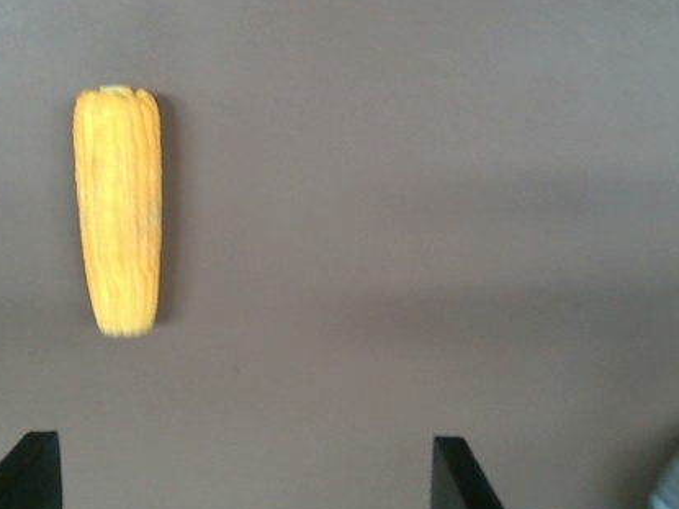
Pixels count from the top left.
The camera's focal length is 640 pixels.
depth of the spot at pixel (76, 226)
In mm, please. Roughly is fine. Just the number.
Answer: 414
Along the viewing direction, how far away is the spot at pixel (185, 313) in mm? Roughly is fine. Just the number.
Answer: 435
Estimate how far from the lens the spot at pixel (589, 383) is. In mm, please. Roughly is fine. Just the number.
Answer: 472
What depth would a depth sensor at the camera report for the spot at pixel (617, 156) in mm? Roughly is fine. Just the number.
Answer: 429
